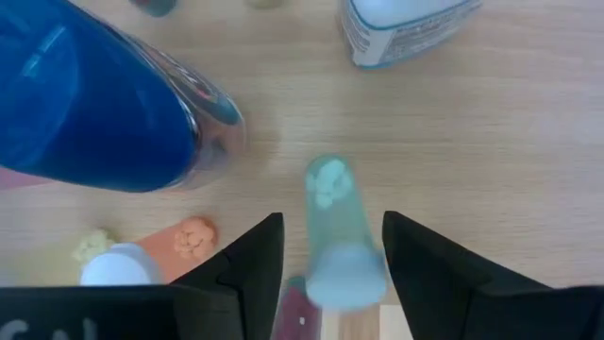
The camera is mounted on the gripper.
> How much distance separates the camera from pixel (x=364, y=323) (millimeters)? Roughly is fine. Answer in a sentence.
It's roughly 203 mm from the lens.
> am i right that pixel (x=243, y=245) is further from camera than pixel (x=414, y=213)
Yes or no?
no
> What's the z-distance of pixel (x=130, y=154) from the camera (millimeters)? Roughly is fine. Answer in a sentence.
It's roughly 77 mm from the lens.
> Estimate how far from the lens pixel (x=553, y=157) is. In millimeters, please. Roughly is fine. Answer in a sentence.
I'd say 141 mm.
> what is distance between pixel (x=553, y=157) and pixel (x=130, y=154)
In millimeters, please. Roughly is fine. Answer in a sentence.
I get 173 mm.
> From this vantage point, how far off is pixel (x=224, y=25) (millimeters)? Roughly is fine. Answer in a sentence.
Pixel (x=224, y=25) sits about 152 mm away.
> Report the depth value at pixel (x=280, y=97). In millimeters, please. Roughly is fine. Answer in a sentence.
It's roughly 152 mm from the lens.
